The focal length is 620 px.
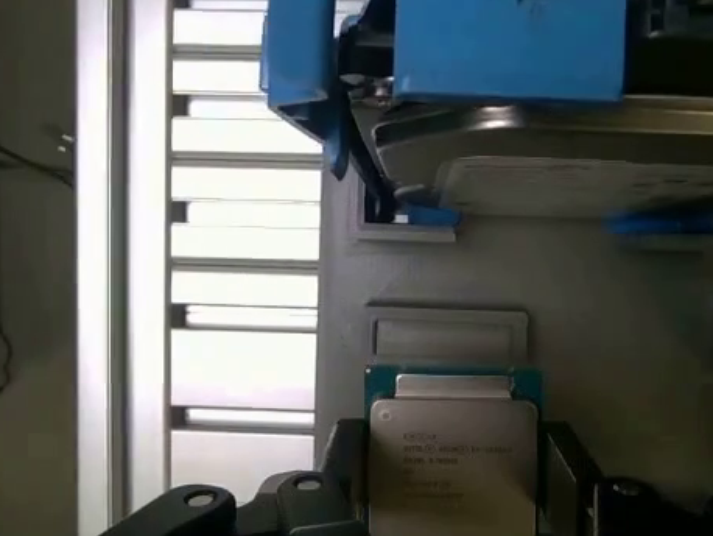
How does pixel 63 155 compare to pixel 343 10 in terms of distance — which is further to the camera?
pixel 63 155

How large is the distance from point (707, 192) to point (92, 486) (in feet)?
0.79

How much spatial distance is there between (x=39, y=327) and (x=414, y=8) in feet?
3.88

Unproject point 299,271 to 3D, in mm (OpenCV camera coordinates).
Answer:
(-21, 1, 237)

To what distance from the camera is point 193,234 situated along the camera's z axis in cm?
24.2

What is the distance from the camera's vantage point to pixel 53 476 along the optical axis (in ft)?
3.67

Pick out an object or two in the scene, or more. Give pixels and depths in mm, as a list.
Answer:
- cpu [452, 465]: 141 mm

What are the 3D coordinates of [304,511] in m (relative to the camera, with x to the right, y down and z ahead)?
(-0.008, 0.038, 0.096)

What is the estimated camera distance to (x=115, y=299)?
0.25 meters

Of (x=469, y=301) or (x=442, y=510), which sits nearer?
(x=442, y=510)

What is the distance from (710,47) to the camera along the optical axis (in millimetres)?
71

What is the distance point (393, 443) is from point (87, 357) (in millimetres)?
152

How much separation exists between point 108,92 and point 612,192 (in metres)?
0.19

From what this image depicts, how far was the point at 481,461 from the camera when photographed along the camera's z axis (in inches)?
5.53

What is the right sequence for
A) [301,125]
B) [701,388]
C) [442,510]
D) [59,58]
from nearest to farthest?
[301,125] → [442,510] → [701,388] → [59,58]

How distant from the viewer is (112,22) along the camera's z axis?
0.24 meters

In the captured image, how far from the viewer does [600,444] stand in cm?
21.8

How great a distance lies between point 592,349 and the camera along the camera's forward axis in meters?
0.22
